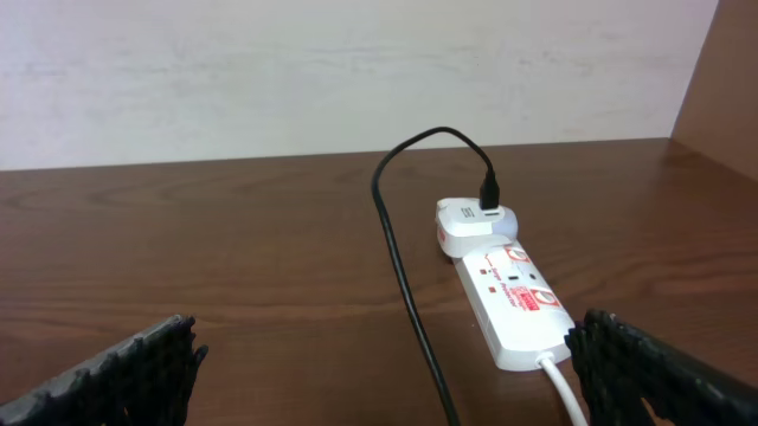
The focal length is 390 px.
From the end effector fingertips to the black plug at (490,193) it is 28.0 cm.
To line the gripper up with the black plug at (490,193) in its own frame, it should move 10.3 cm right and 5.9 cm down.
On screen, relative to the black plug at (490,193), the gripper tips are lower.
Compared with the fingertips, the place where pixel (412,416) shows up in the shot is lower.
